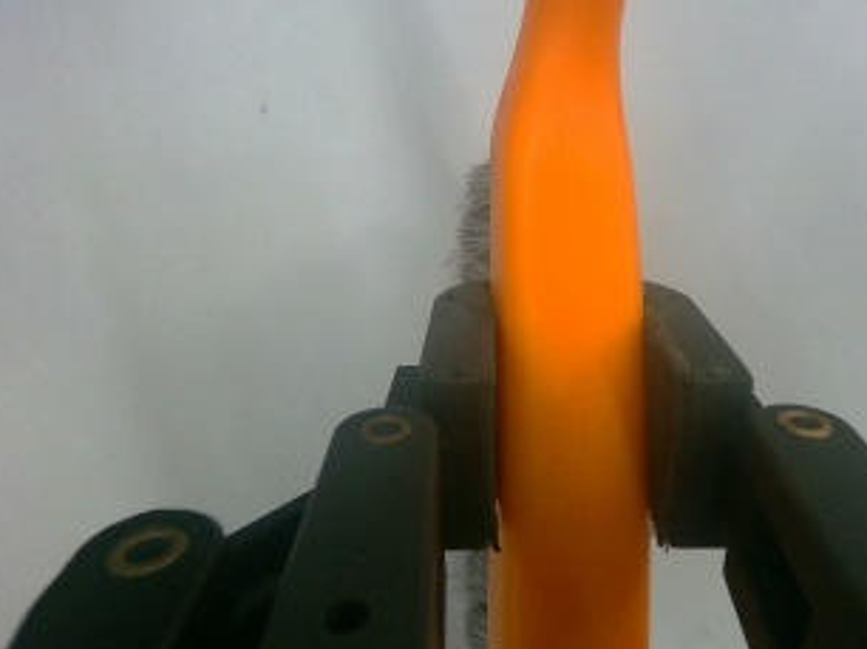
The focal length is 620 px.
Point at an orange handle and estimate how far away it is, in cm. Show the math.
Position in the image: (568, 588)
Edges: (500, 340), (638, 340)
Apparent span = 638 - 500 = 138 px
True span ≈ 2.0 cm
Depth = focal length · true span / apparent span = 620 · 2.0 / 138 = 9.0 cm
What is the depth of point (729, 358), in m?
0.080
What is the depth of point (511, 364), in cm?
8.8
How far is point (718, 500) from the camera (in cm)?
8.0
